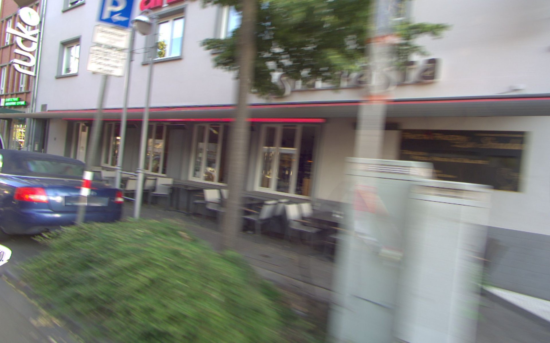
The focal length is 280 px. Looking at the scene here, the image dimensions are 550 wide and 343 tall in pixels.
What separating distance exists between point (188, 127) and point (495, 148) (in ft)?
25.1

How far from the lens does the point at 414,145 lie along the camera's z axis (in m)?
5.55

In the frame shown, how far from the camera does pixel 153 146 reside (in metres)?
9.92

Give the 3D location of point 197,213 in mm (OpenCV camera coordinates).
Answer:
(-2356, 978, 8419)

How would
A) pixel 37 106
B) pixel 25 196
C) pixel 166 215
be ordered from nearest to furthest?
pixel 25 196
pixel 166 215
pixel 37 106

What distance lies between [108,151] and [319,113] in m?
10.6

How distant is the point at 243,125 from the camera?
3.35 metres

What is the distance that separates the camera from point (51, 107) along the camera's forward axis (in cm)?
1363

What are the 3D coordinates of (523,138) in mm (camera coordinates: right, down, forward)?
(4135, -653, 4720)

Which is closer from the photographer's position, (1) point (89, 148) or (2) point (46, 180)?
(2) point (46, 180)

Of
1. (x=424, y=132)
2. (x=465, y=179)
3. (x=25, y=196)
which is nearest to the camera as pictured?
(x=25, y=196)

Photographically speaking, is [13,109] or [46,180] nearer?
[46,180]

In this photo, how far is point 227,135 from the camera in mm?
14533

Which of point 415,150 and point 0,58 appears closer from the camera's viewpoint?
point 415,150

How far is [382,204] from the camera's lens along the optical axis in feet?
6.93

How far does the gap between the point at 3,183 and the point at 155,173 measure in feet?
18.3

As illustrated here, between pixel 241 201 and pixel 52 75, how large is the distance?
15553 mm

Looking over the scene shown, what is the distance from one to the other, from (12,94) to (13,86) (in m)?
0.41

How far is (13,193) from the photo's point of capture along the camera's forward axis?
157 inches

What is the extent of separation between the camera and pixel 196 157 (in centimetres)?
918

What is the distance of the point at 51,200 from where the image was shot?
4.10 meters

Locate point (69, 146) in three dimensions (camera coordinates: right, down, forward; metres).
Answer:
(-9.32, -1.41, 12.71)

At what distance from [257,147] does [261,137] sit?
311 mm
